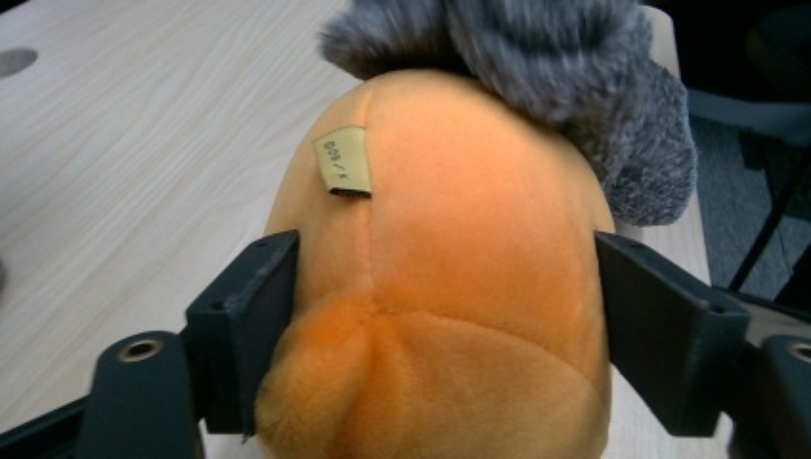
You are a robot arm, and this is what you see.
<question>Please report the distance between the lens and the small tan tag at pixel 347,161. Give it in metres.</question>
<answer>0.083 m</answer>
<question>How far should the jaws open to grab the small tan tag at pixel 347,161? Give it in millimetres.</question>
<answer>10 mm</answer>
